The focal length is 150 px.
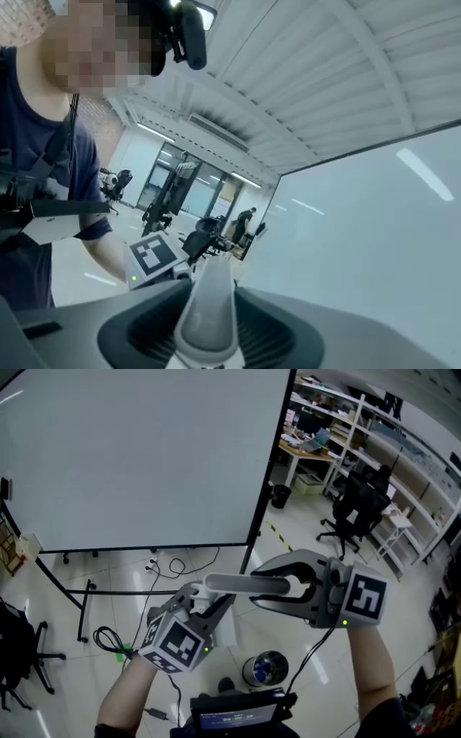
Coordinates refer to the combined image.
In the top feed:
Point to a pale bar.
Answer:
(209, 304)

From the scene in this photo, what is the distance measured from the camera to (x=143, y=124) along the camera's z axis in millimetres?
4020

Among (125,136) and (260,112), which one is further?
(125,136)

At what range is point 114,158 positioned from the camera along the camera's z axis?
405.3 centimetres

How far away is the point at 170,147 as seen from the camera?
15.457ft

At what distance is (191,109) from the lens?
122.81 inches

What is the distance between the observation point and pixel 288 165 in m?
3.928

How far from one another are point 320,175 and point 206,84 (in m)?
2.019

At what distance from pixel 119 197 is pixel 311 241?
4061 mm

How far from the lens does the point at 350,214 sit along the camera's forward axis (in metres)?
0.465

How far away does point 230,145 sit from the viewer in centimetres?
329.8

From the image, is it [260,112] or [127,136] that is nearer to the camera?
[260,112]

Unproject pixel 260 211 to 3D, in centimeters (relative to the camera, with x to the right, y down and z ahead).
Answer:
(105.3, 90.4, 526.7)

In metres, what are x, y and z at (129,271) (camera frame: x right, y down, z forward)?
(-0.127, 0.108, 0.151)

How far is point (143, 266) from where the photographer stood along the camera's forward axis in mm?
161

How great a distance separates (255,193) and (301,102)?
3706 mm

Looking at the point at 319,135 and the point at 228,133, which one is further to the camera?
the point at 228,133

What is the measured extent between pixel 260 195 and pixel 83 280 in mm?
5073
